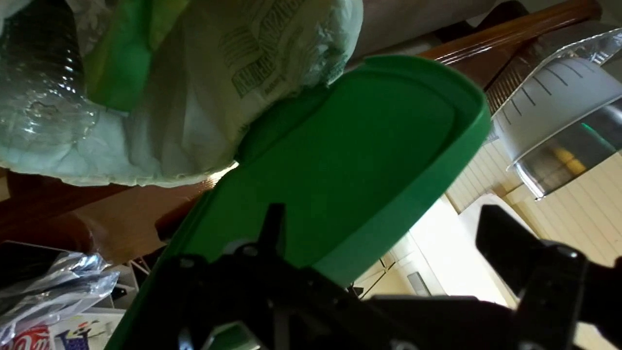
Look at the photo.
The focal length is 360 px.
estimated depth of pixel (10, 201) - 41.7 centimetres
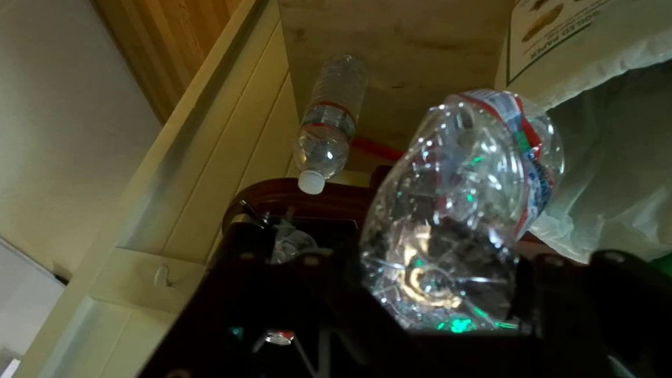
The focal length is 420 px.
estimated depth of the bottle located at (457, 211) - 14.2 centimetres
